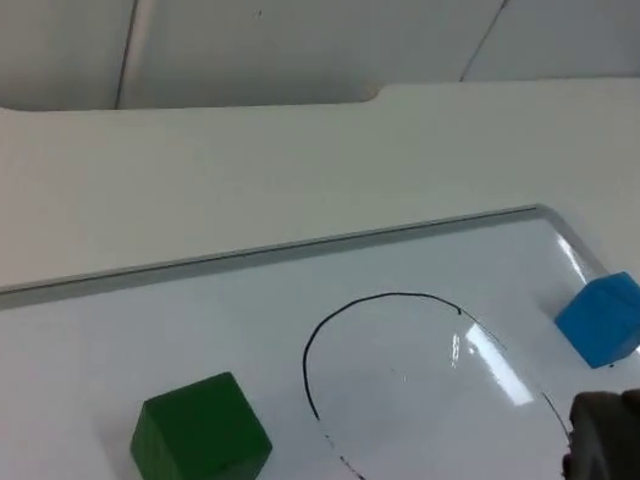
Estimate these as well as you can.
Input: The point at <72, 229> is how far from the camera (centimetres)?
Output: 51.0 cm
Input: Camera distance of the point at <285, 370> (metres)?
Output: 0.485 m
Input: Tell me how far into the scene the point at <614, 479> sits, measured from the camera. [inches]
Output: 3.6 in
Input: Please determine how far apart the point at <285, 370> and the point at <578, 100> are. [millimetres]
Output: 619 mm
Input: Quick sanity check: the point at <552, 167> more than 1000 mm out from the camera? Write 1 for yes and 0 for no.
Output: 0
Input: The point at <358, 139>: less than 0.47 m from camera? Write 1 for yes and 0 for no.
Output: 0
